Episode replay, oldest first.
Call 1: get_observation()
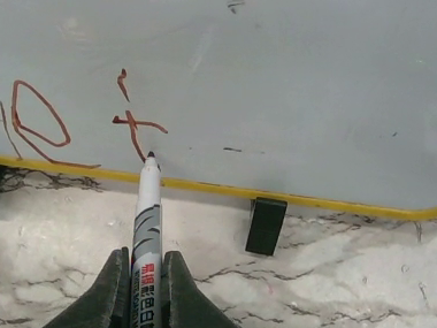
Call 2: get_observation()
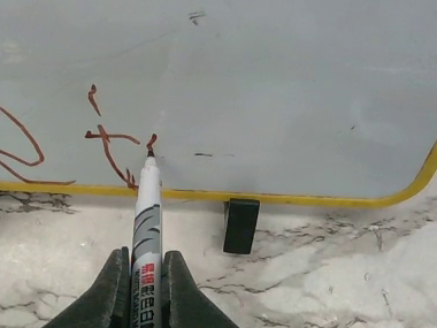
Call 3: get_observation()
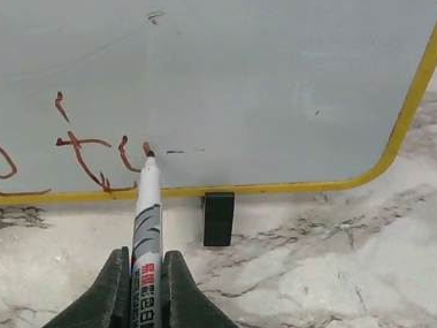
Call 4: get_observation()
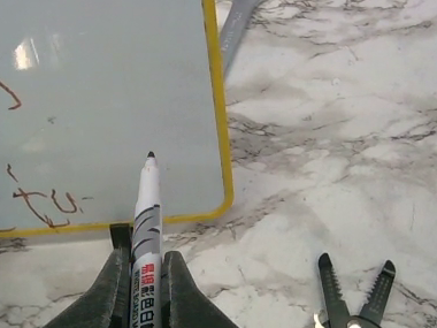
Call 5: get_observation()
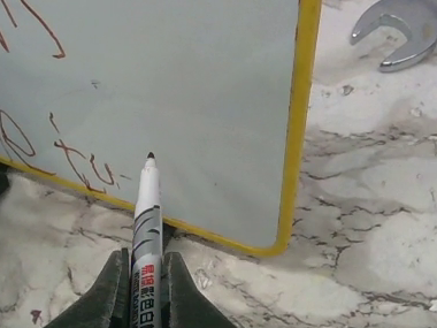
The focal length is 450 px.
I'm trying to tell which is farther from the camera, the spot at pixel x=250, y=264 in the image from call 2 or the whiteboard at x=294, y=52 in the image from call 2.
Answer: The spot at pixel x=250, y=264 in the image from call 2.
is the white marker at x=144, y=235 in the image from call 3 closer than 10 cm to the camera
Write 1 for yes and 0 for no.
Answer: 0
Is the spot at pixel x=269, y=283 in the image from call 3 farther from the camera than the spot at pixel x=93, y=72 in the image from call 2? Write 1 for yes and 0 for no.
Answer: 1
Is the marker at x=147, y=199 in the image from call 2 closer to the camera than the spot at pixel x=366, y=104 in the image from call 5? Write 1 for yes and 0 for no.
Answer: 1
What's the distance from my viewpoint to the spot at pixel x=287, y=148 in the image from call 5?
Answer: 18.0 cm.
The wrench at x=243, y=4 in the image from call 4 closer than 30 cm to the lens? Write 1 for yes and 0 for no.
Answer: 0
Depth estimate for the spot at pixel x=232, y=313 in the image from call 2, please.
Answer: 21.1 cm.
